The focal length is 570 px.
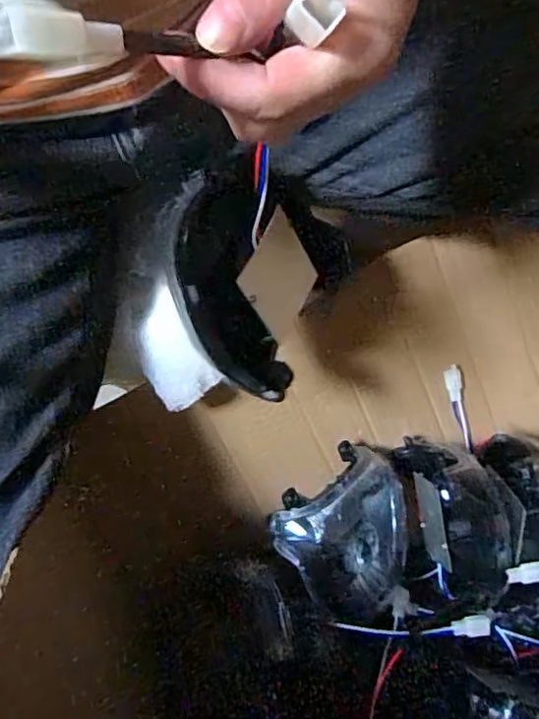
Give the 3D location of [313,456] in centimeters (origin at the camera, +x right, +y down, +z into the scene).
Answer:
(4.0, 8.8, 52.1)

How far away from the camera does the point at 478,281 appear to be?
502 mm

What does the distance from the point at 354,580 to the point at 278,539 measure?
8.5cm

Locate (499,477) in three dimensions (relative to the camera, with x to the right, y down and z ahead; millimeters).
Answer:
(180, 92, 448)

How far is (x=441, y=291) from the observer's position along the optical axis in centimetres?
50.8

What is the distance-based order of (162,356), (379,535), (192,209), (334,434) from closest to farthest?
1. (192,209)
2. (162,356)
3. (379,535)
4. (334,434)

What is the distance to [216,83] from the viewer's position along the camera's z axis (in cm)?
16.9

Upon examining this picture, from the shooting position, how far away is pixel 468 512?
454 millimetres

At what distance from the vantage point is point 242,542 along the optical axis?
469 mm

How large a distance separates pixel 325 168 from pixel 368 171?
28mm

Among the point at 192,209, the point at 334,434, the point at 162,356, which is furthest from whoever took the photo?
the point at 334,434

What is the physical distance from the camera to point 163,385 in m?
0.433

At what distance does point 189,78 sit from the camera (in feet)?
0.552

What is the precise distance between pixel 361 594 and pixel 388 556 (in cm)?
3.8

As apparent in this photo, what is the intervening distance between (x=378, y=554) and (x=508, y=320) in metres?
0.234

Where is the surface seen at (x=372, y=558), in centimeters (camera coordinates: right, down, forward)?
(8.6, 16.6, 47.9)

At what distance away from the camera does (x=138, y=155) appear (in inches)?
12.81

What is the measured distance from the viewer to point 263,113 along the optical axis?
7.00 inches

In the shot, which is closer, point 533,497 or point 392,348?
point 533,497

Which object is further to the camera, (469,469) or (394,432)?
(394,432)

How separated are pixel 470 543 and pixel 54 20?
44.3cm

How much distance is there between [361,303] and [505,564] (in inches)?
9.42

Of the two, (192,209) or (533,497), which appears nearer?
(192,209)
